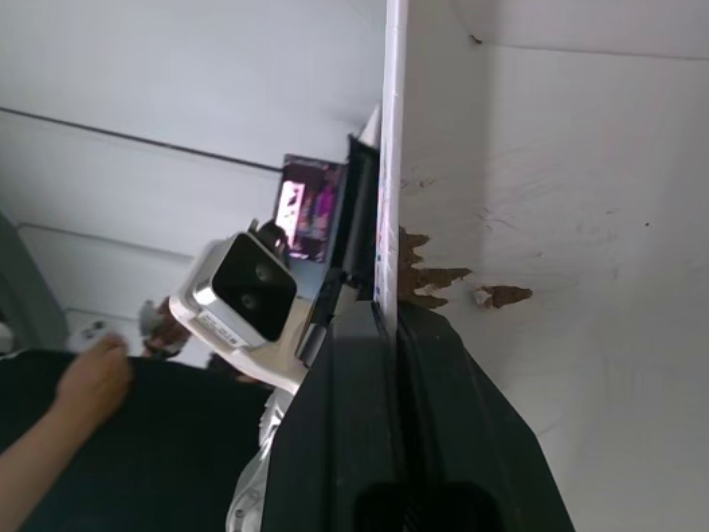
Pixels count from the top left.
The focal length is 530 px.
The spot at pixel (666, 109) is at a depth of 13 centimeters.
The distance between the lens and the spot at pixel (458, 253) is 12 centimeters.
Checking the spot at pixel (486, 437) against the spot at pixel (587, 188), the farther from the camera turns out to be the spot at pixel (587, 188).
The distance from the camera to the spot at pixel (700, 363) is 13 centimeters.
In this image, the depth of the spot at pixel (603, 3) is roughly 13 centimeters.
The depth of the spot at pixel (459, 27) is 12 centimeters.
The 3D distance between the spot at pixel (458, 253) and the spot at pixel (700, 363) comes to 6 centimeters.
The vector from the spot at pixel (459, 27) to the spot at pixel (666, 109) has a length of 5 centimeters.
